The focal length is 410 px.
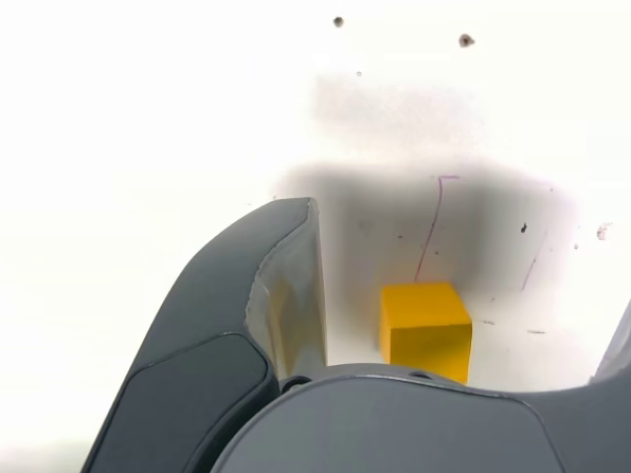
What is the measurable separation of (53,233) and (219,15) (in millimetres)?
144

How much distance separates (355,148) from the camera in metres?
0.206

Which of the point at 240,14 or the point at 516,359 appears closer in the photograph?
the point at 240,14

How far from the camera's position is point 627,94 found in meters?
0.197

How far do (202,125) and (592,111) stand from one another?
0.189m

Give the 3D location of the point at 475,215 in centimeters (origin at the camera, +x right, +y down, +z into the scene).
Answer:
(8.5, -1.1, 22.0)

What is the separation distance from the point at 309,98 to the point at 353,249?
8.2 cm

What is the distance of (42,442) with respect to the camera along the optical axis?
0.282 m

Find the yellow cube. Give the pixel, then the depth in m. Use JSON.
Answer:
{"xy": [425, 329], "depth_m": 0.201}

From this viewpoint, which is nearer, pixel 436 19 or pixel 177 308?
pixel 177 308

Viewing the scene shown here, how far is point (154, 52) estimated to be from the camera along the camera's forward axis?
0.188 metres

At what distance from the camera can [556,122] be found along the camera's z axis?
201 millimetres

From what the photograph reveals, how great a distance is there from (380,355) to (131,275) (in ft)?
0.507

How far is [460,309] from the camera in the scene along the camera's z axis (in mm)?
211

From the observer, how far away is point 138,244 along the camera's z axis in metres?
0.225

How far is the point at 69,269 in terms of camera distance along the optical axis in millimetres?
231

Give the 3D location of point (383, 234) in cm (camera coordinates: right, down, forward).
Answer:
(3.7, -0.1, 22.3)
